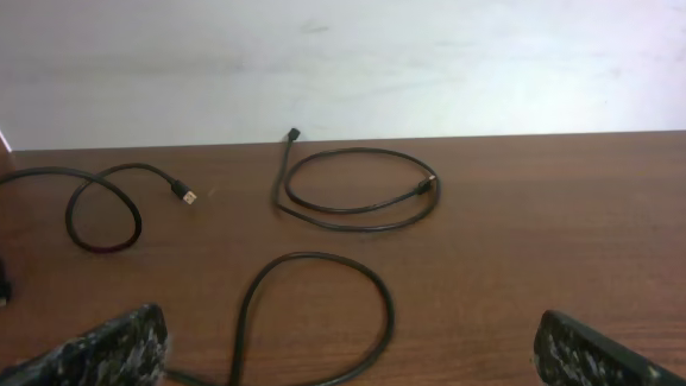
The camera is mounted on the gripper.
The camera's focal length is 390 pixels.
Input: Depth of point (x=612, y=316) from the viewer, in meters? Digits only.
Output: 0.296
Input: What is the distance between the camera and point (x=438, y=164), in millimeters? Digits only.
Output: 539
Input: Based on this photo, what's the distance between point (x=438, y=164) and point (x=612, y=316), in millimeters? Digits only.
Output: 291
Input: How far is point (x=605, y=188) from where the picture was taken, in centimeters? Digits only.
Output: 46.1
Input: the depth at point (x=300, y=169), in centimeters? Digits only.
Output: 54.4
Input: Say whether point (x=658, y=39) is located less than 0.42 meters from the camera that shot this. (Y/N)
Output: N
